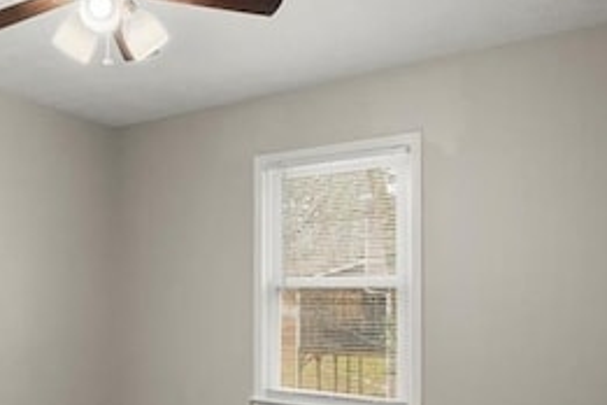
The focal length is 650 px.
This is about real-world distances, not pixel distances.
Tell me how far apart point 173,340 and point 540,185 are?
226 cm

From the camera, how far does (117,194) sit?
444 cm

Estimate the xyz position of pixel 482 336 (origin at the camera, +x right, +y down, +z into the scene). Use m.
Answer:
(0.83, 0.67, 3.36)

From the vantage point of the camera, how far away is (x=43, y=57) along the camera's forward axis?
3152mm

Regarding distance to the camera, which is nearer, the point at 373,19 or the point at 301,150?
the point at 373,19

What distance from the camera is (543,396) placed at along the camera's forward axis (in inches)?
126

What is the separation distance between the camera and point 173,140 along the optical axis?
4307mm

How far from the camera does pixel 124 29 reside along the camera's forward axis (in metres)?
2.21

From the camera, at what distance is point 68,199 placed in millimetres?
3998

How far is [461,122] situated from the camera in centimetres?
353

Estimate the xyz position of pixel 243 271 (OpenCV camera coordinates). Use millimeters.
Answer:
(-386, 428, 3992)

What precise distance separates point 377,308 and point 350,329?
201 mm

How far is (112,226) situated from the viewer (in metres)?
4.37

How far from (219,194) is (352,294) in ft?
3.40

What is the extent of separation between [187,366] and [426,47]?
2.27m

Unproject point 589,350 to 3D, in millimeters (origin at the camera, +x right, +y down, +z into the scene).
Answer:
(1210, 678, 3161)

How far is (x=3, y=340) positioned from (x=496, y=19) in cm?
292

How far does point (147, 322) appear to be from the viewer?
13.9 ft

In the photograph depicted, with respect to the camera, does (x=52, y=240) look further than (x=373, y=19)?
Yes

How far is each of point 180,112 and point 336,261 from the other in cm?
141

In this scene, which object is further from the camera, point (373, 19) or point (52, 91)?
point (52, 91)
